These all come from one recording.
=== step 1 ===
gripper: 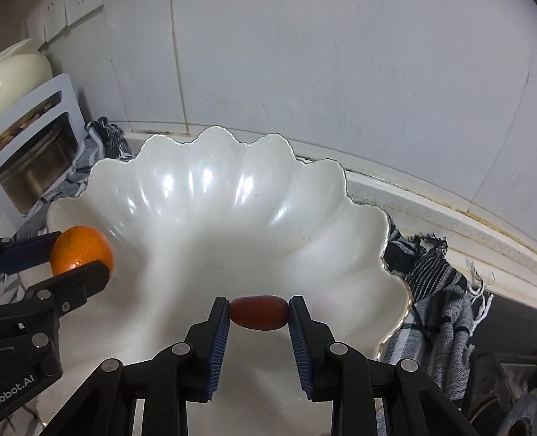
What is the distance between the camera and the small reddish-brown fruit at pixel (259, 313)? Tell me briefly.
The camera is 11.0 centimetres from the small reddish-brown fruit at pixel (259, 313).
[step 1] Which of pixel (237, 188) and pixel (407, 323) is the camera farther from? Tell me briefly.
The farther one is pixel (237, 188).
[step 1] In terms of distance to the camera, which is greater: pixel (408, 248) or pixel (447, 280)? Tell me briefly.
Pixel (408, 248), it's more distant.
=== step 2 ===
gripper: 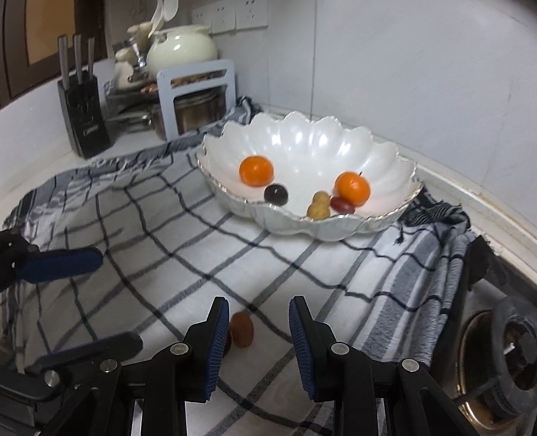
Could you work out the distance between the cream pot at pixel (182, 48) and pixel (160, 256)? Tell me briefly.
Straight line: 41.8 centimetres.
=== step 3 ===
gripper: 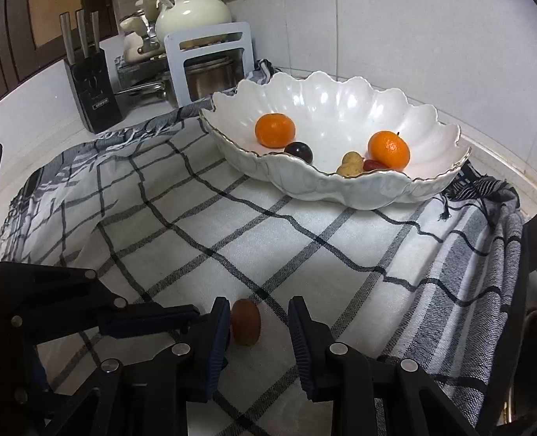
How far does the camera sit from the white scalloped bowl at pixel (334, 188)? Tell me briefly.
Somewhere near 15.4 centimetres.
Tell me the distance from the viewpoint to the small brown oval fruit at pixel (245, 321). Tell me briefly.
12.9 centimetres, roughly.
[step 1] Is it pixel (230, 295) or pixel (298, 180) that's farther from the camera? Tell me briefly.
Pixel (298, 180) lies farther out.
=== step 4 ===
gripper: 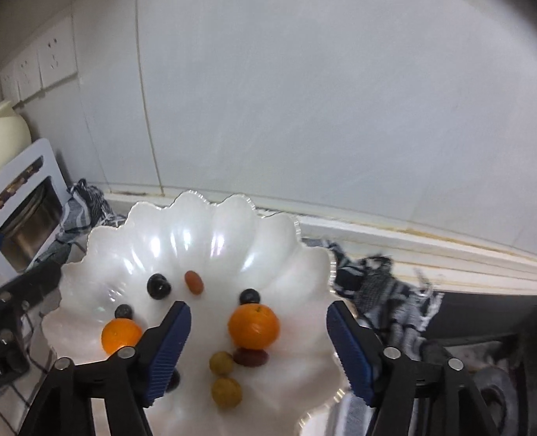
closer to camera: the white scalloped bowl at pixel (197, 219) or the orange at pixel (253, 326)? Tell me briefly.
The orange is closer to the camera.
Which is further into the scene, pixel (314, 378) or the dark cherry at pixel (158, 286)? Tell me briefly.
The dark cherry at pixel (158, 286), I'd say.
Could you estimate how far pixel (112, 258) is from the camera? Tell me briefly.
It's roughly 23.2 centimetres from the lens.
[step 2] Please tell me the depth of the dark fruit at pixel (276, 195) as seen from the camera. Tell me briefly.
Roughly 28.4 centimetres.
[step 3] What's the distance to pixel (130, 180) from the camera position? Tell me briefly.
It's roughly 27.1 centimetres from the lens.
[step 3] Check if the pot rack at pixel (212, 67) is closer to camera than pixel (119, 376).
No.
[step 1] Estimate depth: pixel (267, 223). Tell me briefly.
I'd say 22.5 centimetres.
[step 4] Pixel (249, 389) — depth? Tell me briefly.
Roughly 17.4 centimetres from the viewpoint.
